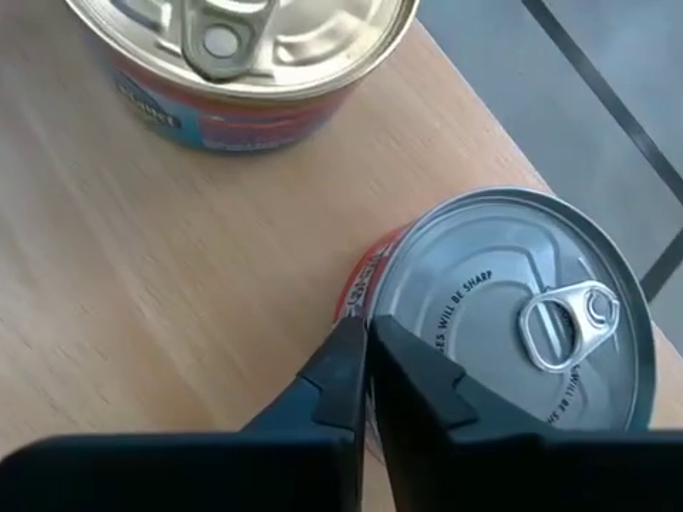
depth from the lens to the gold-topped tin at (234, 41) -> 9.8 centimeters
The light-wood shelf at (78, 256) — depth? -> 12.2 centimeters
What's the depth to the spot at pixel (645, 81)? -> 159.4 centimeters
